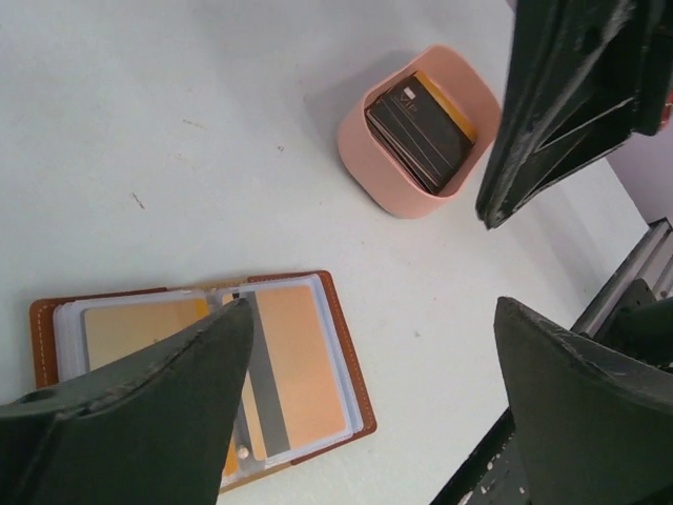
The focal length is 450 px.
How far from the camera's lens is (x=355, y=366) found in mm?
277

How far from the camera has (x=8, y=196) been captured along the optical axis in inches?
8.87

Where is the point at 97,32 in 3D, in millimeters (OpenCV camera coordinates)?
(-143, -132, 284)

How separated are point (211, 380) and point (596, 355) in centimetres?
9.0

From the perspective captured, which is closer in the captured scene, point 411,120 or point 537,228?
point 411,120

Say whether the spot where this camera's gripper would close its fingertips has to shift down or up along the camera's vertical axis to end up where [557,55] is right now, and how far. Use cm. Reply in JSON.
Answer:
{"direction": "up", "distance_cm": 9.4}

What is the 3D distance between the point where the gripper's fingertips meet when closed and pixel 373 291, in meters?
0.165

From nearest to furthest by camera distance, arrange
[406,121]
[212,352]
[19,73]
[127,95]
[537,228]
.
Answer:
1. [212,352]
2. [19,73]
3. [127,95]
4. [406,121]
5. [537,228]

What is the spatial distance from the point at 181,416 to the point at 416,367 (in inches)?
9.05

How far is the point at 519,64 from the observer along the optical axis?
0.177 meters

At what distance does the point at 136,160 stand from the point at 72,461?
227 millimetres

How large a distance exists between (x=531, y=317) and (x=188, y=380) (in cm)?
8.6

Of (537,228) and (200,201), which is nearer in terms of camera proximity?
(200,201)

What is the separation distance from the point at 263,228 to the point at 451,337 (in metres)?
0.160

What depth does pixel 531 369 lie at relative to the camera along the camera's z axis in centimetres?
11.0

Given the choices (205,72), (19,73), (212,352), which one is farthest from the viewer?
(205,72)

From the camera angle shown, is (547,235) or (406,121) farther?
(547,235)

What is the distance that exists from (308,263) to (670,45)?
0.216m

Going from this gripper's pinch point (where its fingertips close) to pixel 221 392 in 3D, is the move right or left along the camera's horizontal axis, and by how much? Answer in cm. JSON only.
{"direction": "left", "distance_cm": 4.2}

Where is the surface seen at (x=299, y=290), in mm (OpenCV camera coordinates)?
(-21, 23, 272)

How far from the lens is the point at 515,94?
179 millimetres

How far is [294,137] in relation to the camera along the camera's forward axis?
1.088 feet

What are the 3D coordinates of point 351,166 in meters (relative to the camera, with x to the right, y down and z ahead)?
(0.012, -0.063, 0.335)

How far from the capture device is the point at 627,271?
51.9 cm

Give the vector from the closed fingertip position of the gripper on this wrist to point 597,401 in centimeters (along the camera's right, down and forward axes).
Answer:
(3.4, 0.8, -7.3)

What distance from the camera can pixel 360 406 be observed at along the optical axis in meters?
0.265

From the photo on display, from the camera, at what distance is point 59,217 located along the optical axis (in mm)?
233
